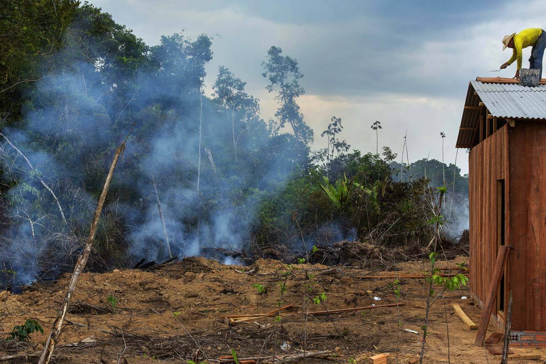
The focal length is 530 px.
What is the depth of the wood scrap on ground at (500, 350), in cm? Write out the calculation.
Edge pixels: (487, 349), (512, 349)
True size ~ 31.5 cm
Size in pixels = 512 - 487 = 25 px
Depth = focal length * true size / size in pixels = 530 * 31.5 / 25 = 667.8 cm
